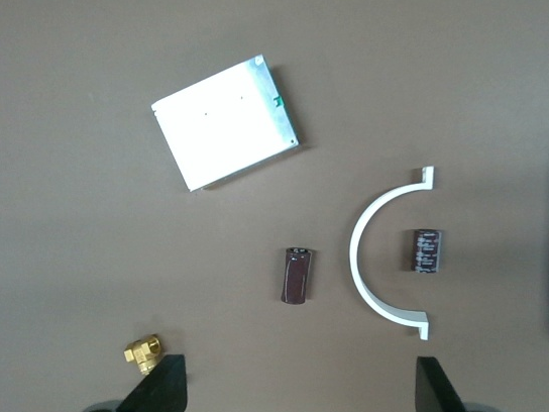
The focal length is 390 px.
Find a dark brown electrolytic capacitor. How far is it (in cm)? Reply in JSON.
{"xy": [298, 258], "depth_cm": 44.8}
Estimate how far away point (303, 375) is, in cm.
49.4
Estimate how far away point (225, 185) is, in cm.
46.0
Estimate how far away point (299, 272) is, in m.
0.450
